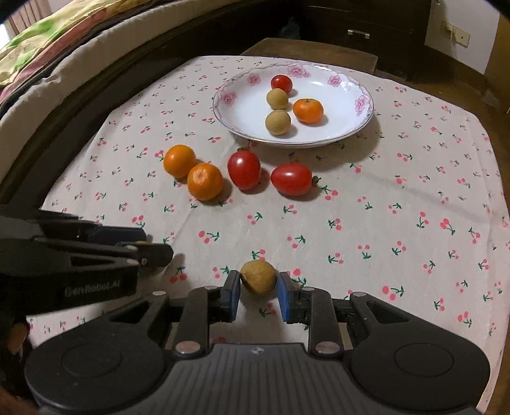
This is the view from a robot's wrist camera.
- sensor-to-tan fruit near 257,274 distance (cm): 14
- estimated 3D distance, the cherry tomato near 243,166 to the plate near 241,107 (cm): 12
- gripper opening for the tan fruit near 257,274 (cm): 2
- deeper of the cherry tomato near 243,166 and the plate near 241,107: plate
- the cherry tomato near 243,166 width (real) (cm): 3
